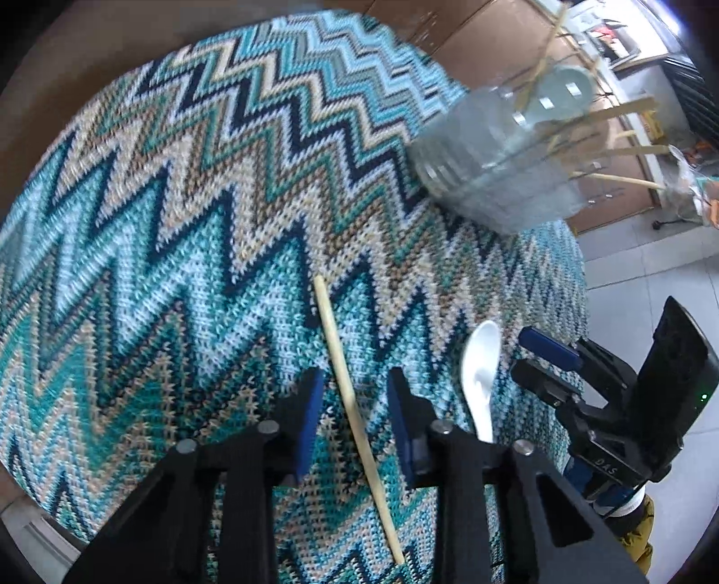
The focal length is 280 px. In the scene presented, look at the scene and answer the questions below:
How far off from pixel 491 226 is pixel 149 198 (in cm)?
25.5

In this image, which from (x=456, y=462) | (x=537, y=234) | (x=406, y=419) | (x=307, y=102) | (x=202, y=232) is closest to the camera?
(x=456, y=462)

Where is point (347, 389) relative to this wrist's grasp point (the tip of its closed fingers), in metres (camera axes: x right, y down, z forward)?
(-0.004, 0.009, 0.005)

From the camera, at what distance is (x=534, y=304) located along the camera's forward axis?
0.252 m

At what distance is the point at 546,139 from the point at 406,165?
0.109m

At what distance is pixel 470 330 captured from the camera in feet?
0.630

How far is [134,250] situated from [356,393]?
0.134 m

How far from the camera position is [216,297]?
0.115 meters

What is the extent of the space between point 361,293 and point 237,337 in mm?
71

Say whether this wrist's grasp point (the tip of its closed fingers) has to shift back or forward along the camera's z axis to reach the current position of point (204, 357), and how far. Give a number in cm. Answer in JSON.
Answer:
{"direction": "back", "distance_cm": 2.2}

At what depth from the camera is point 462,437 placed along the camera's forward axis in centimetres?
7.2

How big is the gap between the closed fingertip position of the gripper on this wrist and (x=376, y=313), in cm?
4.0

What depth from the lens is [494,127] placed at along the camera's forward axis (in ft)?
0.419

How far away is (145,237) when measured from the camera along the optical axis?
0.101m

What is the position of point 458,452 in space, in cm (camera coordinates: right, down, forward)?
(2.9, 4.2, 6.5)

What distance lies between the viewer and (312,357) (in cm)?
13.2

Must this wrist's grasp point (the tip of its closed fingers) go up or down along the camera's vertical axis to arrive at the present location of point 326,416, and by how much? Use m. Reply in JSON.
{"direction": "down", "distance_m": 0.023}

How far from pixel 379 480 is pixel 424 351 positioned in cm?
8.3

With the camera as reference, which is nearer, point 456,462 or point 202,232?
point 456,462

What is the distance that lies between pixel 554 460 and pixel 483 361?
0.243 m

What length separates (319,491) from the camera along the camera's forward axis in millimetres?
120

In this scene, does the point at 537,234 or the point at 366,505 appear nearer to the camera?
the point at 366,505

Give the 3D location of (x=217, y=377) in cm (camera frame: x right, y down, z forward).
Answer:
(-6.2, 3.3, 11.0)

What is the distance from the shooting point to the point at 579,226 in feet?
2.562

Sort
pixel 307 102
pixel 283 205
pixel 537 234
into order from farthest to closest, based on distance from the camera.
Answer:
pixel 537 234 > pixel 307 102 > pixel 283 205

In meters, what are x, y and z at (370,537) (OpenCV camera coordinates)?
(0.009, 0.148, 0.127)

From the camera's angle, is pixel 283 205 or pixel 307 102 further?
pixel 307 102
